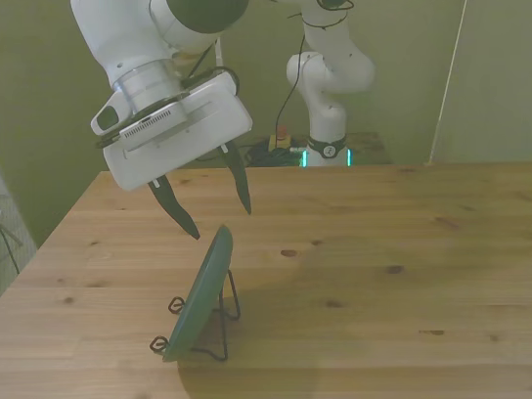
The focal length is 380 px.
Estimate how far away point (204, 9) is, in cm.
44.6
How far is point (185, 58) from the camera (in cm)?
54.4
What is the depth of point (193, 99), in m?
0.48
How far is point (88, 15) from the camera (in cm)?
45.0
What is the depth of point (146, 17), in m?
0.47
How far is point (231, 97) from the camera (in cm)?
48.0
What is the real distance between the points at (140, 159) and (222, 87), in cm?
14.5
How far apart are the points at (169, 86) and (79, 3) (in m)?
0.14
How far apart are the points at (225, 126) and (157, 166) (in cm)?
10.5
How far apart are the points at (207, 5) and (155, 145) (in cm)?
18.2
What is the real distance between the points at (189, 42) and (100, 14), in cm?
10.8
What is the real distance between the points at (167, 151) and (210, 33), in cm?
15.9
